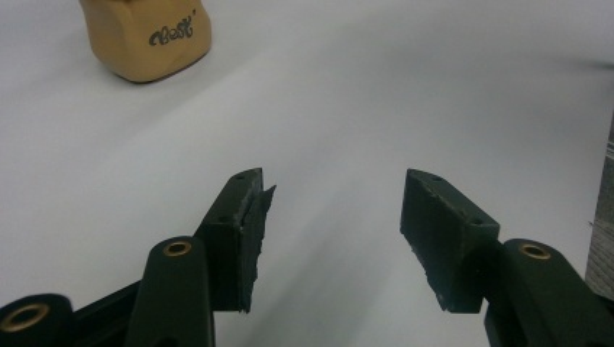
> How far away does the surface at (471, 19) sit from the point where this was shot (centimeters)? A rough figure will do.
32 cm or so.
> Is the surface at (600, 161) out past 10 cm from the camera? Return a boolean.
True
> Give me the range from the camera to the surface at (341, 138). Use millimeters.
That's 212 mm.
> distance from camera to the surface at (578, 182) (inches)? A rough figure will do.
Around 8 in.
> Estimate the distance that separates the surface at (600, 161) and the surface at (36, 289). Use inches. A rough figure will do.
Looks like 14 in.
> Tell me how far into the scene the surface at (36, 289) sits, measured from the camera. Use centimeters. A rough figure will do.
It's 14 cm away.
